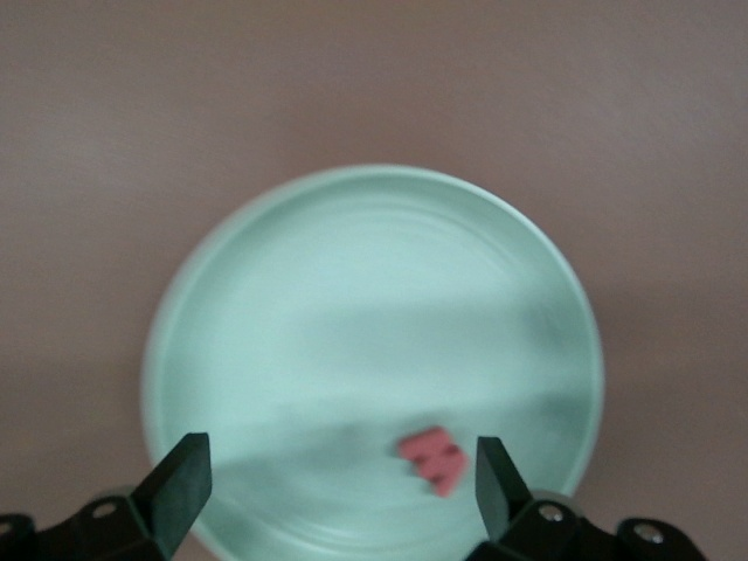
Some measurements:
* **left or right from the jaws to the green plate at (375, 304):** right
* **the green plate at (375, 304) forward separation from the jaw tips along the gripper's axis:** 5 centimetres
